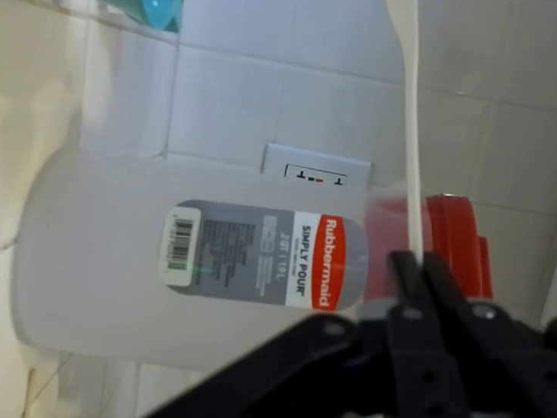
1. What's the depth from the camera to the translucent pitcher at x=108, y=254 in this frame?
0.288 meters
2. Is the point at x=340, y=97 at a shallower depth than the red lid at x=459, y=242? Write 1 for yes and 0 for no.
0
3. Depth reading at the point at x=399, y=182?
0.649 meters
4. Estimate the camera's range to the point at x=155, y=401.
0.718 meters
